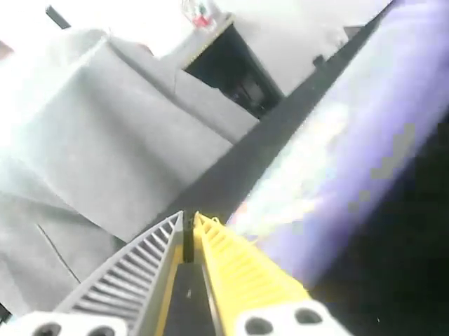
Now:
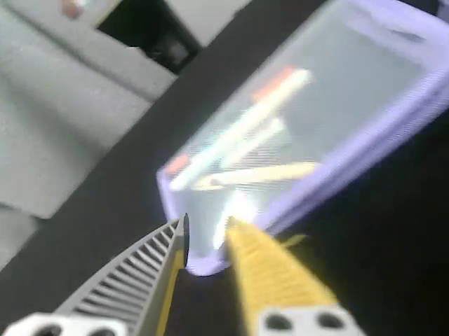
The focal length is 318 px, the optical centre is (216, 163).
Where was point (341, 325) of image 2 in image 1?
on the gripper
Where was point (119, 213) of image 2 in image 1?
hidden
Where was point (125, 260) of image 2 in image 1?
on the gripper
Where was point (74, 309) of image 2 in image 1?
on the gripper
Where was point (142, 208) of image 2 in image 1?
hidden
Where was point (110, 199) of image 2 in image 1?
hidden
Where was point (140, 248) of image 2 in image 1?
on the gripper
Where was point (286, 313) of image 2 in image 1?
on the gripper
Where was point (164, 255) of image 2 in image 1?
on the gripper
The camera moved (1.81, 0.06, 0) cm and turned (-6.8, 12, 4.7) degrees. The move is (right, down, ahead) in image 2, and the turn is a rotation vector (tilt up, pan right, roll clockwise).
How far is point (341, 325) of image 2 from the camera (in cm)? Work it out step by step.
Same point in image 1: it moves with the camera, so can't triangulate
Depth ≈ 7.2 cm
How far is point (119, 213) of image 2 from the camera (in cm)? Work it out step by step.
Same point in image 1: hidden, so can't triangulate
Depth ≈ 33.9 cm
